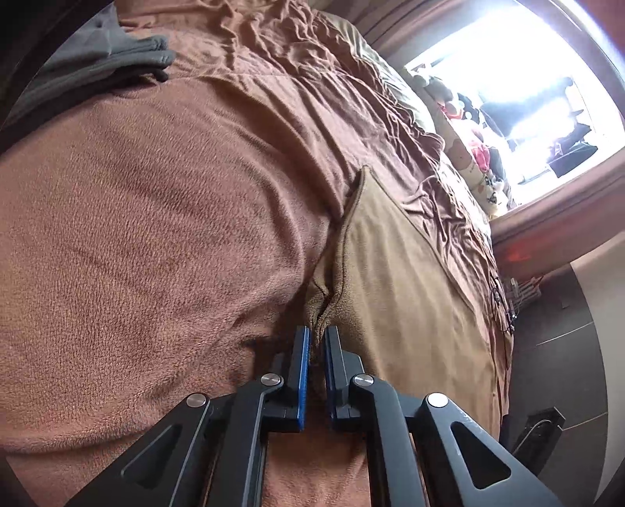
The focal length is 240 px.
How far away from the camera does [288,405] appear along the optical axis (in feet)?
0.241

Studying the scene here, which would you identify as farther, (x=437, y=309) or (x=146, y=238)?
(x=437, y=309)

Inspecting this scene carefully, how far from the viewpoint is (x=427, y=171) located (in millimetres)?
556

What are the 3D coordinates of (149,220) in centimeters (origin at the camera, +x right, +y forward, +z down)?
(-10.5, 12.5, -3.2)

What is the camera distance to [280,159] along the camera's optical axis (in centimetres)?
22.7

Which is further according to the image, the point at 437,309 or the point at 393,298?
the point at 437,309

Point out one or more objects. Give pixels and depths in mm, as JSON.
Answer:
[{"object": "tan cloth", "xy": [395, 250], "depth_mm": 286}, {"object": "bed", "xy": [137, 195], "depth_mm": 123}]

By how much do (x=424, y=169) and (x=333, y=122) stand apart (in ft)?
1.043

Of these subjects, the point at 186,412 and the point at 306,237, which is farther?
the point at 306,237

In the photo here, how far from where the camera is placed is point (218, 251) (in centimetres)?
15.2

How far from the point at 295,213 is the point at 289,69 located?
0.389 m

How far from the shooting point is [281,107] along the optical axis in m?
0.266

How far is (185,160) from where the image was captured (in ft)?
0.504

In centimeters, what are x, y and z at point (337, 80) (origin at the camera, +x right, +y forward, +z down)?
(5.8, 43.9, -45.2)

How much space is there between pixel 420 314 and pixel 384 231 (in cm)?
11.4

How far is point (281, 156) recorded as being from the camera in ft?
0.751

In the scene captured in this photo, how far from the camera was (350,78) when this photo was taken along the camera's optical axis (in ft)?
1.666

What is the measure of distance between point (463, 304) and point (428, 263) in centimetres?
16.1
